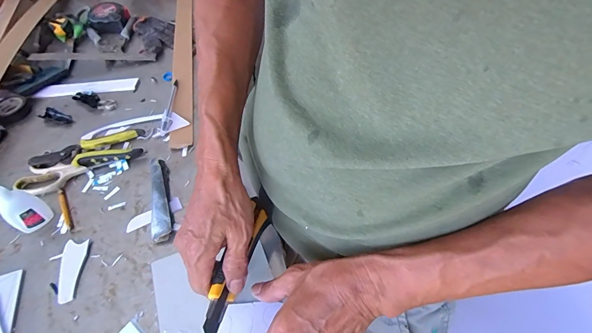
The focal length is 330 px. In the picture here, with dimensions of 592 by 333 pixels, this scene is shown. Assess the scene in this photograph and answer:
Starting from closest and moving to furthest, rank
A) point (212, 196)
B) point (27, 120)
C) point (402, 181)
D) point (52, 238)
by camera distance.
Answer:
point (402, 181) < point (212, 196) < point (52, 238) < point (27, 120)

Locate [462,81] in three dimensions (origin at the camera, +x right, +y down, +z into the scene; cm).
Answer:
(9.4, -4.8, 18.8)

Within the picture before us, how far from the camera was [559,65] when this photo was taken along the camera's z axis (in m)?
0.15

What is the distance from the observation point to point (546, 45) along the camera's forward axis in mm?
153

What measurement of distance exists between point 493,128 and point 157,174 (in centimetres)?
44.2

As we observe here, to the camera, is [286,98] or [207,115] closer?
[286,98]

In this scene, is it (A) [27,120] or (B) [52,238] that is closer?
(B) [52,238]

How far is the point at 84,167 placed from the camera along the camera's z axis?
0.52 m

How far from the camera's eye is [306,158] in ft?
0.84

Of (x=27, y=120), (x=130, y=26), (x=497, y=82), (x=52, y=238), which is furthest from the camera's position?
(x=130, y=26)

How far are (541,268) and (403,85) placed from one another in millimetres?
175

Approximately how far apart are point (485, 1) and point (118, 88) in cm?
66.2

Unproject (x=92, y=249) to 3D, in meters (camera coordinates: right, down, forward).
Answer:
(-0.271, 0.111, 0.441)

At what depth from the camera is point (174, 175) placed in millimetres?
513

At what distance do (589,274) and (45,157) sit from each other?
0.68m

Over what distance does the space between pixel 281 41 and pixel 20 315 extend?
17.25 inches

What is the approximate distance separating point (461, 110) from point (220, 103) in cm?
22.4

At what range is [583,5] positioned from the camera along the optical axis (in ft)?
0.45

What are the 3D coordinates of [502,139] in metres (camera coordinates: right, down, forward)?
(0.120, -0.016, 0.193)

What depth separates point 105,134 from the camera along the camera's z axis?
0.57m

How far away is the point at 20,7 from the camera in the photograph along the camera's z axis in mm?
804

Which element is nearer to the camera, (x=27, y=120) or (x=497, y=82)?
(x=497, y=82)

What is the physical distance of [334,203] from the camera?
272 mm
